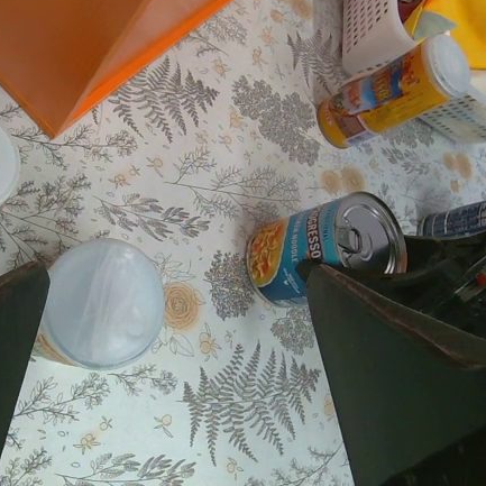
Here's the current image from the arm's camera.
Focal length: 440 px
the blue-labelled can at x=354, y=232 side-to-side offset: 14 centimetres right
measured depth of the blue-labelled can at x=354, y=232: 34 centimetres
